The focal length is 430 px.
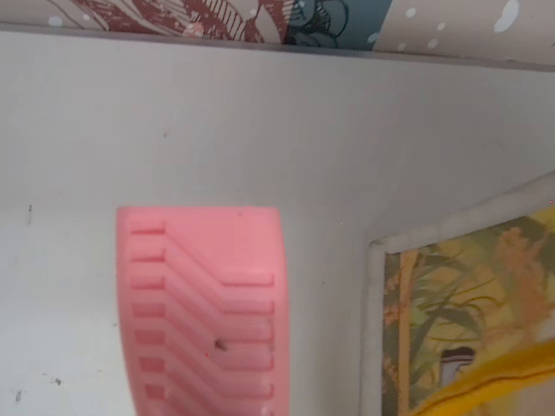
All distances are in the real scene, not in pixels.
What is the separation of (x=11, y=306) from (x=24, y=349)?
29 millimetres

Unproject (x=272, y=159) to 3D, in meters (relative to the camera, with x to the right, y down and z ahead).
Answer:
(-0.007, -0.035, 0.355)

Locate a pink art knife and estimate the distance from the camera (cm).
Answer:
[208,383], 7.7 cm

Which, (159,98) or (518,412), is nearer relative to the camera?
(518,412)

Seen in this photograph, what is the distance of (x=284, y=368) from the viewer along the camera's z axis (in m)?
0.079

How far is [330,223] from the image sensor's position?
1.141 ft

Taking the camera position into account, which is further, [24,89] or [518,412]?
[24,89]

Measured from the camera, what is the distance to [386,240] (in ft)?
1.127

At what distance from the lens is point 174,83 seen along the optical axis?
359 millimetres

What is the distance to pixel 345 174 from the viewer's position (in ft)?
1.206

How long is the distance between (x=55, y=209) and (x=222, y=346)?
0.867ft

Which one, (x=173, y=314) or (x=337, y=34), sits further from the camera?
(x=337, y=34)

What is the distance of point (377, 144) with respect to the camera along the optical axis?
1.269 feet

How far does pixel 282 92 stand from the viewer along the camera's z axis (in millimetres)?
382

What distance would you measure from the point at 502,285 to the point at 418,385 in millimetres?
70

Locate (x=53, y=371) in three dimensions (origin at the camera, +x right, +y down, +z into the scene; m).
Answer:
(-0.145, 0.099, 0.253)

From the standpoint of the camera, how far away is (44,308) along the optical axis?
266 millimetres

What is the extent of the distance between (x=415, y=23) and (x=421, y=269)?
0.250 meters
